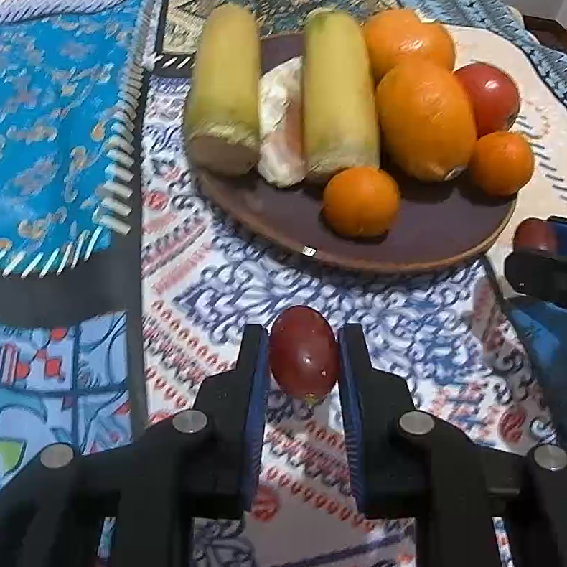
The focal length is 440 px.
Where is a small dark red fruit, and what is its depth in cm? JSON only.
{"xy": [303, 344], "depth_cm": 11.3}
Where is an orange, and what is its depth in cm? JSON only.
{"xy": [422, 101], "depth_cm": 19.8}
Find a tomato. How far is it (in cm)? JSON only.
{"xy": [494, 95], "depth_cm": 22.8}
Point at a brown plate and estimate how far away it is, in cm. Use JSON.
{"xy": [446, 225], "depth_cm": 21.6}
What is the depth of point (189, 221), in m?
0.202
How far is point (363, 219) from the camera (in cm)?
18.8
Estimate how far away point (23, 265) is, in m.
0.174
